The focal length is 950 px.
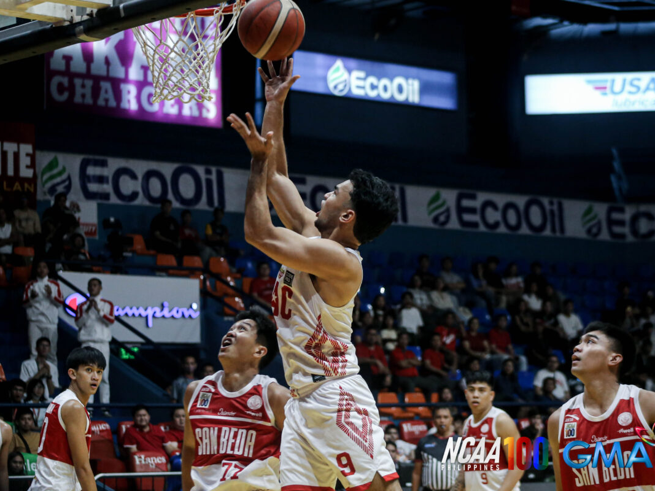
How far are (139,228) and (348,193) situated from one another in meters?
10.8

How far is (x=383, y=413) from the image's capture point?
12.1 metres

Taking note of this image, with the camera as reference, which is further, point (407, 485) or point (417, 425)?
point (417, 425)

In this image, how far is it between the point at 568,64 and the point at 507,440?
551 inches

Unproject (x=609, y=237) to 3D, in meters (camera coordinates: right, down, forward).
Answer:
(5.64, -0.15, 19.04)

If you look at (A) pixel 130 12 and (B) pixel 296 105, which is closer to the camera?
(A) pixel 130 12

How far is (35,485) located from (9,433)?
2.03 metres

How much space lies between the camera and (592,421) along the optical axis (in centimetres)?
481

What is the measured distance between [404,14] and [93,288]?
9785 millimetres

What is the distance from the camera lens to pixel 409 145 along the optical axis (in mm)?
18170

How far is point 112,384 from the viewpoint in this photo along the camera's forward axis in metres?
11.4

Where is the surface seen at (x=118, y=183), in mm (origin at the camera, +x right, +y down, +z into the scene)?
(-3190, -952, 14550)

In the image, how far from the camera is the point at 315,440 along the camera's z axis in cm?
418

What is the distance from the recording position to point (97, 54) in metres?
14.8

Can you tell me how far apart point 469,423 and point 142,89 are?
9.77 metres

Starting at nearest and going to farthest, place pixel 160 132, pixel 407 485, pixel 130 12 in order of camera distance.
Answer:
pixel 130 12, pixel 407 485, pixel 160 132

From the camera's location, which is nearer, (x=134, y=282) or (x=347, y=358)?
(x=347, y=358)

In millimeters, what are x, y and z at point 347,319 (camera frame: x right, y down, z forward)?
(94, 343, 4414)

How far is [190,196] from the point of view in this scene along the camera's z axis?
15.1m

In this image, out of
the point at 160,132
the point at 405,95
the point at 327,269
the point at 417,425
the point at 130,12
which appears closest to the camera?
the point at 327,269

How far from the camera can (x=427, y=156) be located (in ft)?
59.0

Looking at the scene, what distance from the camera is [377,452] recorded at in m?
4.25

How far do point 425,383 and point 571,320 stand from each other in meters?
4.06
